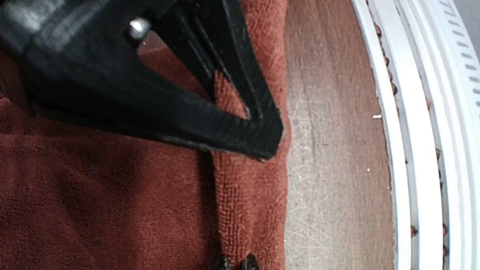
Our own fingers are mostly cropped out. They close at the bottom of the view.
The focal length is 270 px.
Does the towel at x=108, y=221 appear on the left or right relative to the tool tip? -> left
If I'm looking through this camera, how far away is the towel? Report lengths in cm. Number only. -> 10.6
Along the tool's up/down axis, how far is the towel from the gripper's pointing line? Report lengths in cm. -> 0.5 up
